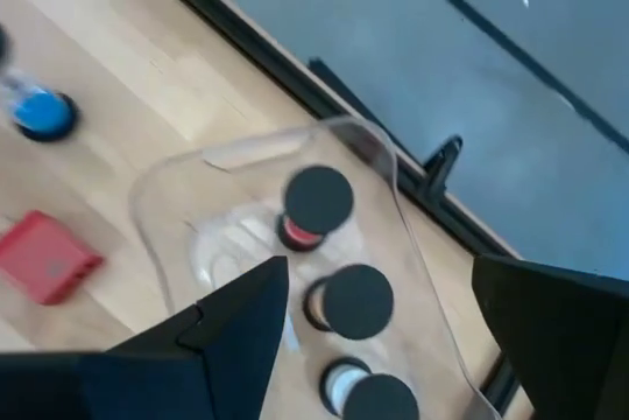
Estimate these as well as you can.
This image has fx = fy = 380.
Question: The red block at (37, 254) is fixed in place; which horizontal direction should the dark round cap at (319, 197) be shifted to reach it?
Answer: left

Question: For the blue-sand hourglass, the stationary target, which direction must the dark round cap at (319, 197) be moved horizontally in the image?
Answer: left

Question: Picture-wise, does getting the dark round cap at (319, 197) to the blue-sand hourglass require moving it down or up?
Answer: up

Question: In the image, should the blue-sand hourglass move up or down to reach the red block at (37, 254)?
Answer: down

